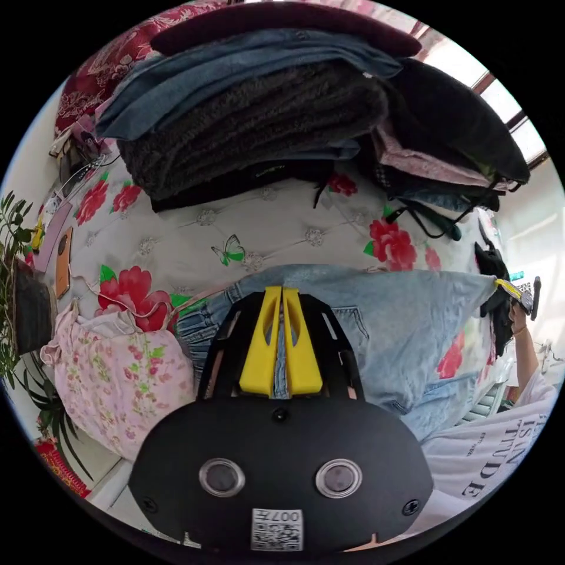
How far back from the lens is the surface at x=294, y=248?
0.334 m.
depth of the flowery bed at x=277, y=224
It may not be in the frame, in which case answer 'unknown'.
0.335 m.
